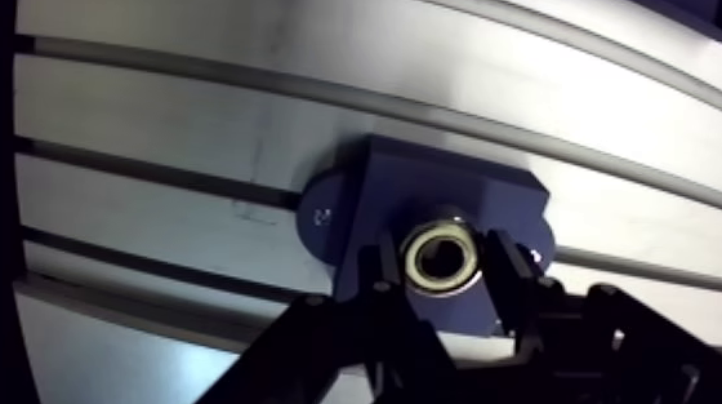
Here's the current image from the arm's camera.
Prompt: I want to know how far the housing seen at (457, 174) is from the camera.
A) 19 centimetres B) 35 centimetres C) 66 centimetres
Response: A

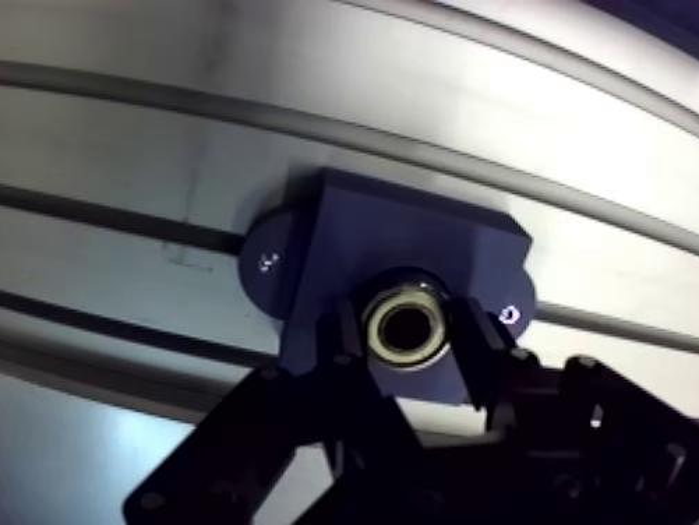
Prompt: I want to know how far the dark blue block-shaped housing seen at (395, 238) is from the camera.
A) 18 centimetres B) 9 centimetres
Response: A

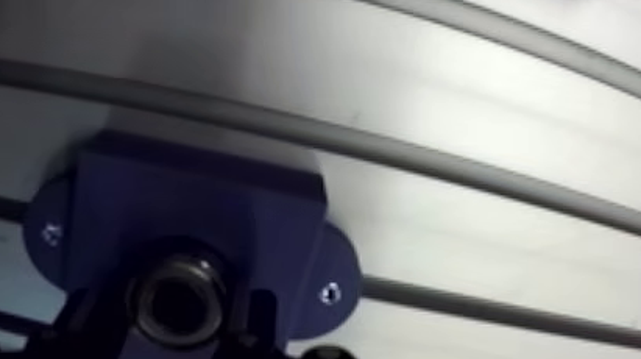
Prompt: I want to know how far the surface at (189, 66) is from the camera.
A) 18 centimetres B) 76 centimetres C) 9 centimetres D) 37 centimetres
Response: A

